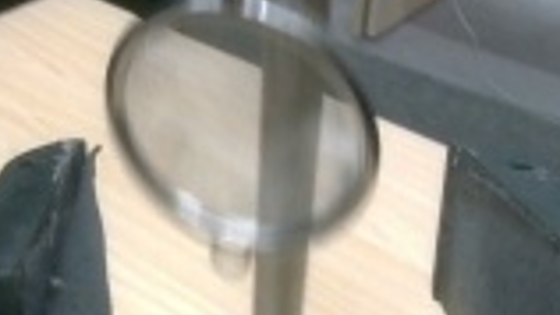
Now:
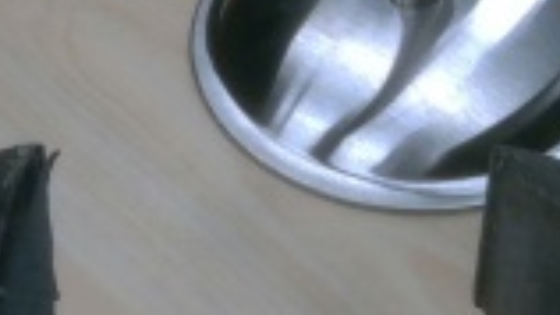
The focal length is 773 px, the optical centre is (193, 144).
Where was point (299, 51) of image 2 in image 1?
out of view
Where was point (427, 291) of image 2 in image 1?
out of view
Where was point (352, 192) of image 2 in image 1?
out of view
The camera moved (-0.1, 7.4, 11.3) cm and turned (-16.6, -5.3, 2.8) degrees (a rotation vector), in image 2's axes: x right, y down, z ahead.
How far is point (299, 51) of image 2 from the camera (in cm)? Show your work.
Same point in image 1: out of view, so can't triangulate
Estimated depth: about 26.0 cm
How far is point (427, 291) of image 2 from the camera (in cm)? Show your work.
Same point in image 1: out of view, so can't triangulate
Estimated depth: about 21.0 cm
